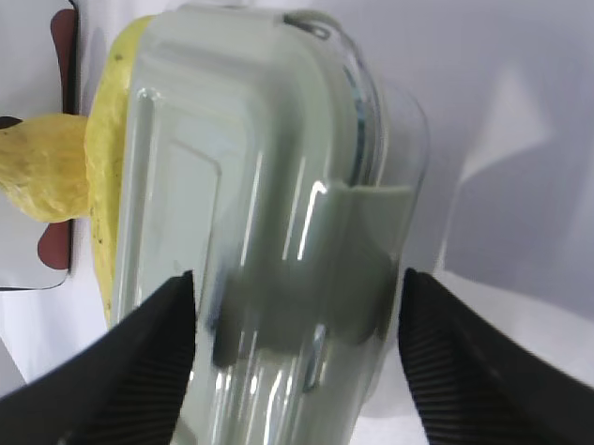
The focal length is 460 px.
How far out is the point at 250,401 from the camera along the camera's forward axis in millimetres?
118

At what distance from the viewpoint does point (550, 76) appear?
112mm

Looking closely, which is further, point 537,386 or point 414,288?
point 414,288

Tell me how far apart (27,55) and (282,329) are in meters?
0.320

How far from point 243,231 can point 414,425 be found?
0.301ft

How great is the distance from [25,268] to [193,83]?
32.6 centimetres

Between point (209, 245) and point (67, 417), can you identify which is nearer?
point (67, 417)

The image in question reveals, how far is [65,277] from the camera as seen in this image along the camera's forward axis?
405 mm

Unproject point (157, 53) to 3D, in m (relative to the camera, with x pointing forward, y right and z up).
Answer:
(0.136, -0.042, 0.050)

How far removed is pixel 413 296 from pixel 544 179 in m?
0.045

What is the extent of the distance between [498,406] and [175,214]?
99 mm

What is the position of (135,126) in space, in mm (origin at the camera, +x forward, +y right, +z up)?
(147, -52, 31)

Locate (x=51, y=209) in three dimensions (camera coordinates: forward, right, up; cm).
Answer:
(29.7, -15.7, 0.8)

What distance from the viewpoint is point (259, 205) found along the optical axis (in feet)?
0.342

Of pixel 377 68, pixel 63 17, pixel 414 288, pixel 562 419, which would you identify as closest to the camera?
pixel 562 419

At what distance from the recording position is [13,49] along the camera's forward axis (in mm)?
320

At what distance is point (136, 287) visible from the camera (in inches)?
6.42

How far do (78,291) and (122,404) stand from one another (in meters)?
0.362

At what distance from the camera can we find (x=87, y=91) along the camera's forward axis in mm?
346

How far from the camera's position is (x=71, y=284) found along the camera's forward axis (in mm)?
411

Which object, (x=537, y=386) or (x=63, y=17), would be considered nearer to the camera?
(x=537, y=386)

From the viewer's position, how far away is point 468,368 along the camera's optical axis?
0.080 meters

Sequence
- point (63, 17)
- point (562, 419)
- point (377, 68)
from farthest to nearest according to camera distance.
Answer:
1. point (63, 17)
2. point (377, 68)
3. point (562, 419)
